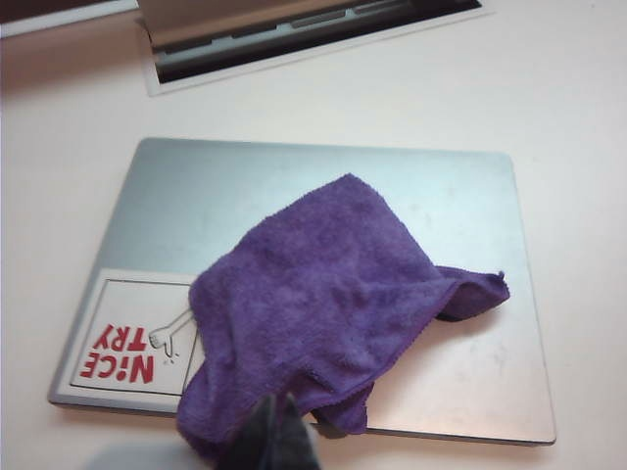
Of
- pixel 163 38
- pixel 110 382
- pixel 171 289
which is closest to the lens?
pixel 110 382

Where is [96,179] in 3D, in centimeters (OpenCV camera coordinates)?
(-20.6, -5.2, 40.9)

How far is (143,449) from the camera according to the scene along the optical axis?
11.51 inches

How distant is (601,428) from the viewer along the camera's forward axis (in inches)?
11.49

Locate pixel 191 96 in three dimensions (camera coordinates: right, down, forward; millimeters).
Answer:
(-136, -146, 467)

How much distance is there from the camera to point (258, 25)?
1.735ft

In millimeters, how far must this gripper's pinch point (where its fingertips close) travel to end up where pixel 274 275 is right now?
183

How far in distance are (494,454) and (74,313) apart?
0.314 m

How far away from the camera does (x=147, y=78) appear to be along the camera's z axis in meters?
0.481

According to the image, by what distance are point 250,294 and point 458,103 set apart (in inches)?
12.02

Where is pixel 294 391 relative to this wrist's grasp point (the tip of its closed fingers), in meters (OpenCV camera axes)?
(-0.006, 0.050, 0.158)

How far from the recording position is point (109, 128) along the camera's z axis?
44.2 cm

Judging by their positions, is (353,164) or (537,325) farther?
(353,164)

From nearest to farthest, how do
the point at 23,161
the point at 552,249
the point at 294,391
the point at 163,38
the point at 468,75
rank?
1. the point at 294,391
2. the point at 552,249
3. the point at 23,161
4. the point at 468,75
5. the point at 163,38

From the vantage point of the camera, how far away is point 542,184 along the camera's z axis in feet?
1.294

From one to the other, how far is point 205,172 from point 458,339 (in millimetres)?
244

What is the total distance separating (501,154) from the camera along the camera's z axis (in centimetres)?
38.6

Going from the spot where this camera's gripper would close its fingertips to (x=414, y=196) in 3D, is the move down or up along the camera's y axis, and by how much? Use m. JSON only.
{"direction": "up", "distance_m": 0.071}

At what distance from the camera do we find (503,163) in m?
0.381

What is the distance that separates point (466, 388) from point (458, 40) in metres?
0.386

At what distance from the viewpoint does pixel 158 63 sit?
49.6 centimetres

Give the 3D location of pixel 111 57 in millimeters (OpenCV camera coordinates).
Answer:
(-236, -201, 502)

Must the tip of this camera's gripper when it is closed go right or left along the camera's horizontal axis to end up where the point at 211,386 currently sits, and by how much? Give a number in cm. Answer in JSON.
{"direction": "left", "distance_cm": 5.7}

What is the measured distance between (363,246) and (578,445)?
0.617 ft

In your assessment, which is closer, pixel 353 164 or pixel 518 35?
pixel 353 164

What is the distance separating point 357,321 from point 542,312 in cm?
15.3

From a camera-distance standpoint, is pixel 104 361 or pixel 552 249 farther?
pixel 552 249
